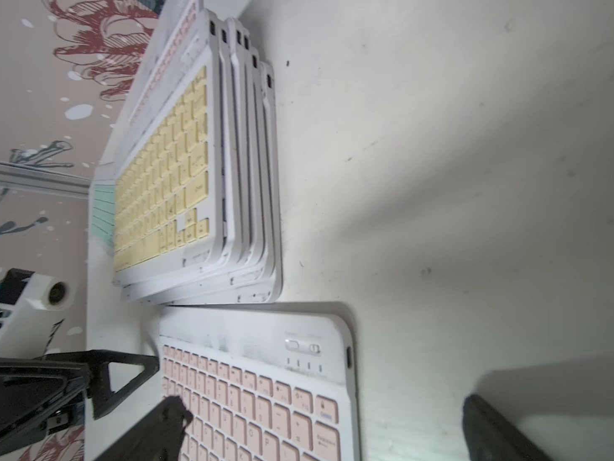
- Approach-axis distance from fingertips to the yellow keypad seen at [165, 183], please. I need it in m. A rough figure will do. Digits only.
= 0.15
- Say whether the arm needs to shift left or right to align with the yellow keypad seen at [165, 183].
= left
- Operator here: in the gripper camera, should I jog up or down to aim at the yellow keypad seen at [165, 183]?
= up
